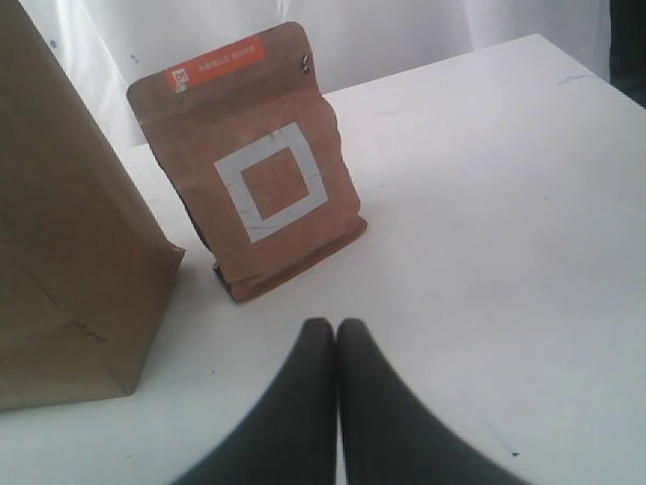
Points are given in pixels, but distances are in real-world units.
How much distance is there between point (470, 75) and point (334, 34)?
0.750 ft

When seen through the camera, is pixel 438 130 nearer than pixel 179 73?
No

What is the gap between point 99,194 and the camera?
0.386 m

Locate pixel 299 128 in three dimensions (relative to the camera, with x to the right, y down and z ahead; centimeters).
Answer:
(-1.7, -8.4, 39.2)

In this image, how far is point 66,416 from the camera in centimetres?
38.1

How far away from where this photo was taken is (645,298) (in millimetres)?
329

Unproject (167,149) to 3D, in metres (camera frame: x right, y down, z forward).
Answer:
(-0.104, -0.063, 0.362)

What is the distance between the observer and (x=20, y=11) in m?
0.351

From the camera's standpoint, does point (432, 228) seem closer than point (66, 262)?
No

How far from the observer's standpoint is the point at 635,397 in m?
0.281

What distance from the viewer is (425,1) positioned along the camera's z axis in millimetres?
781

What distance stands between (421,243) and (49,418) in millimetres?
295

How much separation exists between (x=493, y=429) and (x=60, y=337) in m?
0.261

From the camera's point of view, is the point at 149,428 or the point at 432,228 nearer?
the point at 149,428

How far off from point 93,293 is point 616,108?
48.9 centimetres

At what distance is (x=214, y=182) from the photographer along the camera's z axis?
373 millimetres

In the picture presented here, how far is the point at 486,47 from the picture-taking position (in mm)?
818
